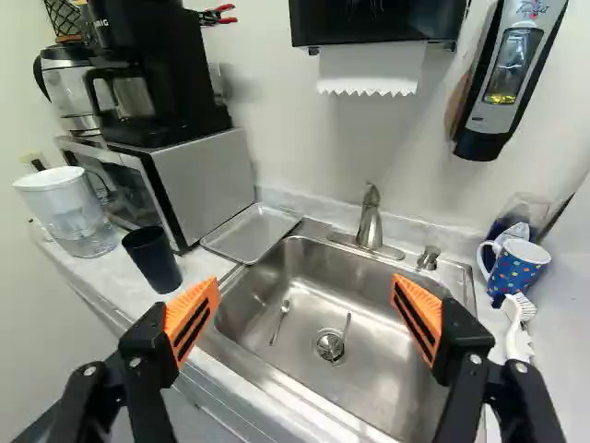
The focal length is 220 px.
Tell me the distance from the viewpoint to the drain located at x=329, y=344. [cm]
~68.4 cm
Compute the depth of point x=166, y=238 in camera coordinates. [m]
~0.528 m
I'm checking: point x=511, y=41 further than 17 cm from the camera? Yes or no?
yes
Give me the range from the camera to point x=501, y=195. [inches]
~22.8 in
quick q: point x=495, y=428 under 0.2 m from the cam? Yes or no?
no
